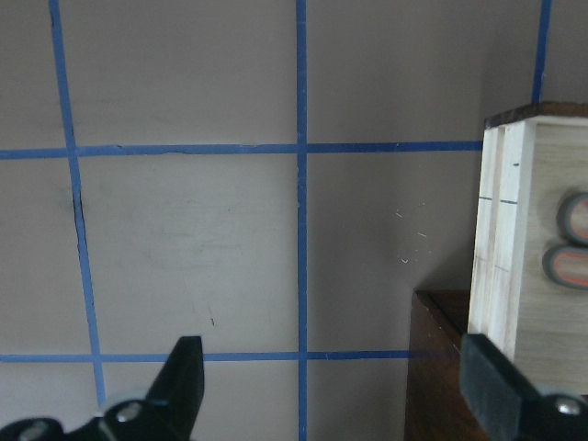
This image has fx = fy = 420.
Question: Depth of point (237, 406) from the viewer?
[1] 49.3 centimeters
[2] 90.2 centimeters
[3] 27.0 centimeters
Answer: 1

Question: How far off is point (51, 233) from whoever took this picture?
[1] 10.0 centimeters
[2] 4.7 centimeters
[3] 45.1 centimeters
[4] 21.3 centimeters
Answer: 3

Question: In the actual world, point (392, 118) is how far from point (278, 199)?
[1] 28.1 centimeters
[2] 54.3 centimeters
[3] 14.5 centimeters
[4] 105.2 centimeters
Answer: 3

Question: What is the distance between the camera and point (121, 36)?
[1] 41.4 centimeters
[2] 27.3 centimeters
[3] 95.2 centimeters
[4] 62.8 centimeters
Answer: 1

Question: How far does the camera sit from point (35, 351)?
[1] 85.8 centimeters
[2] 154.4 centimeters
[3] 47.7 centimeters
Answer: 3

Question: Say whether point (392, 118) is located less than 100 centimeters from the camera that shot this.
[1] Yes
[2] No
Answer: 1

